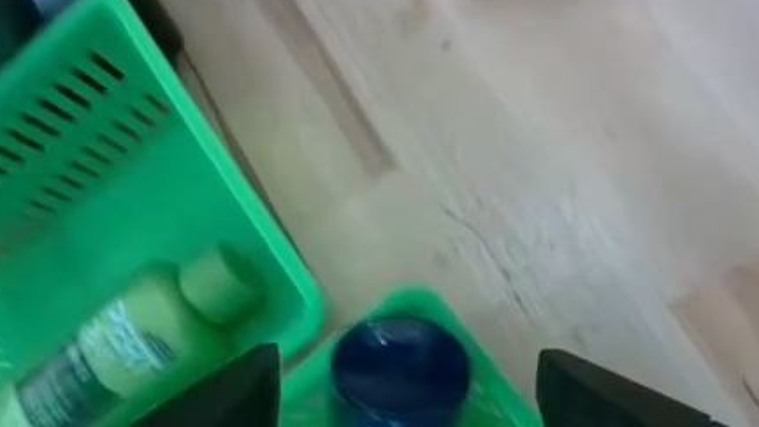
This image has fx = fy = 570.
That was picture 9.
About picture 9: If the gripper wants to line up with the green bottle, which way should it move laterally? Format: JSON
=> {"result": "left"}
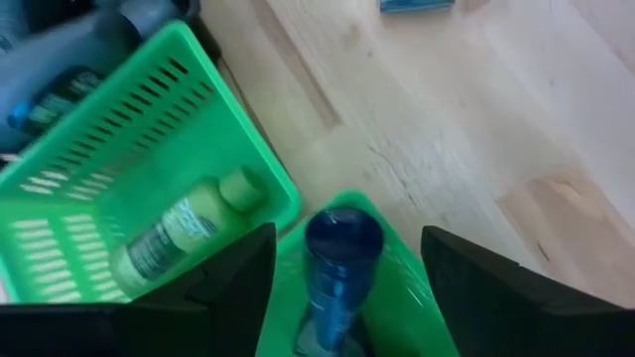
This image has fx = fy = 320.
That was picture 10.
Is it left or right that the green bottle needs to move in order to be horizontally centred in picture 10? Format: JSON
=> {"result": "right"}
